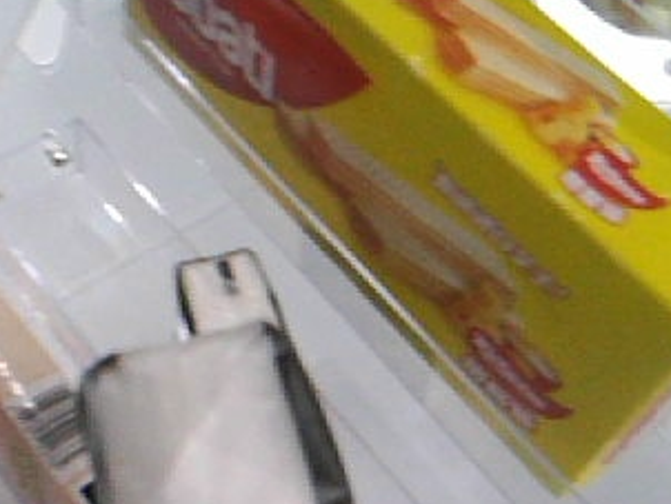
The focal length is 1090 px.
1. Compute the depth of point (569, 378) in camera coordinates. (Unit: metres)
0.26 m
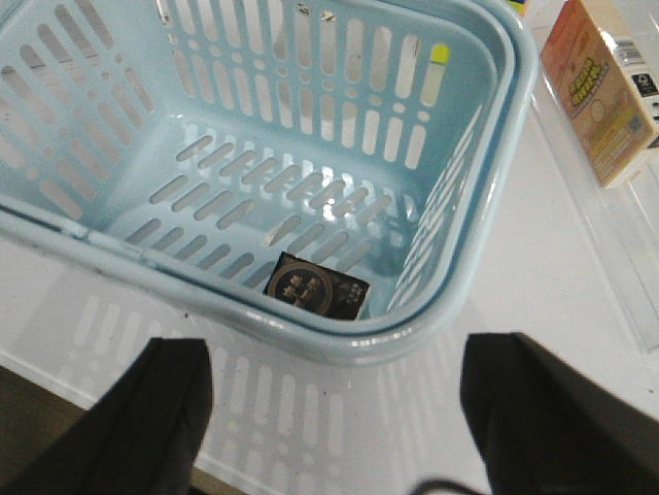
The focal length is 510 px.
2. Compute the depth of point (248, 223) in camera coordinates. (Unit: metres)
0.43 m
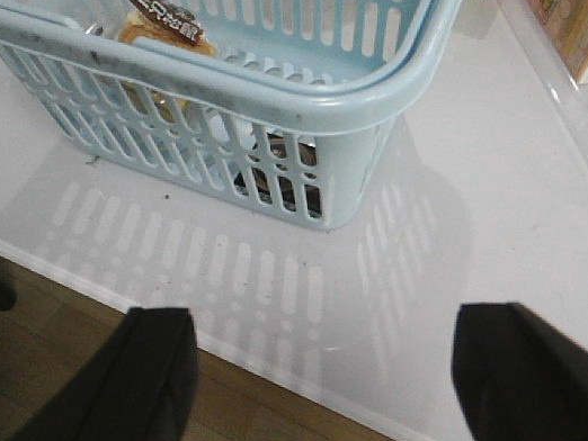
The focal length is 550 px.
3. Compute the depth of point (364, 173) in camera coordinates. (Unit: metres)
0.37 m
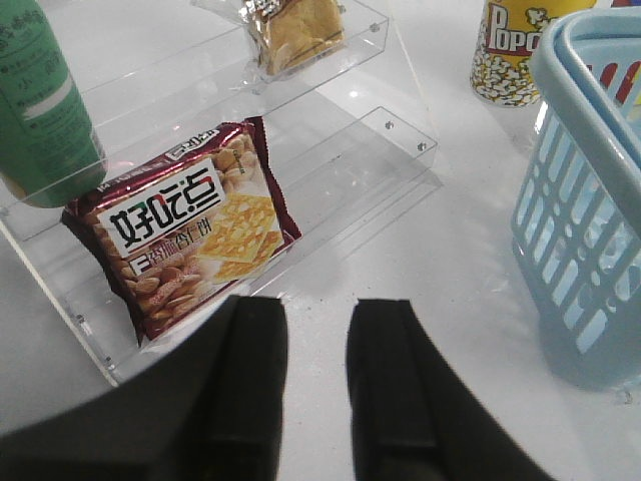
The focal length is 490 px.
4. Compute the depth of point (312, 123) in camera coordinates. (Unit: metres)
0.54 m
